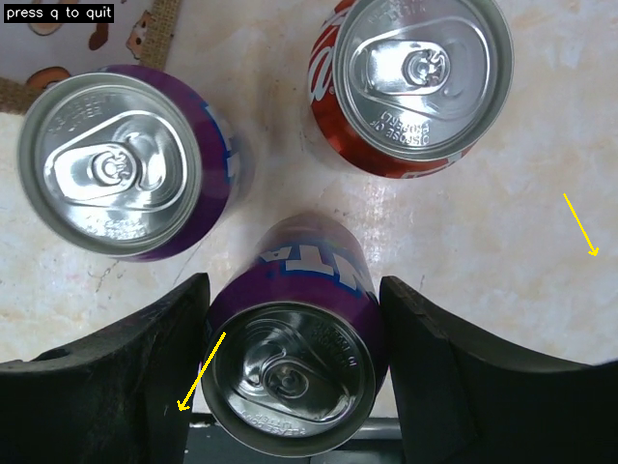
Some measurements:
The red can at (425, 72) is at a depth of 0.111 meters.
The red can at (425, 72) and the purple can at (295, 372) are 0.097 meters apart.
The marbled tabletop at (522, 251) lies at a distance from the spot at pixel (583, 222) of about 0.043 meters.
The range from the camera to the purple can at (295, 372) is 0.115 meters.
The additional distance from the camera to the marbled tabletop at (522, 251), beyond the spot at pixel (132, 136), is 0.130 meters.
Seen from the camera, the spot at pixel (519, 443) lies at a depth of 0.060 meters.
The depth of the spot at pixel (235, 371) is 0.117 meters.
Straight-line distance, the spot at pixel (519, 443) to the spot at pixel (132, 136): 0.118 meters.
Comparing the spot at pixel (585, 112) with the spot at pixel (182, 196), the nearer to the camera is the spot at pixel (182, 196).
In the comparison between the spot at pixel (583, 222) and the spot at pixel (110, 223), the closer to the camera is the spot at pixel (110, 223).
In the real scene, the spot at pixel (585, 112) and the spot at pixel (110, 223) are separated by 0.264 meters, point to point.
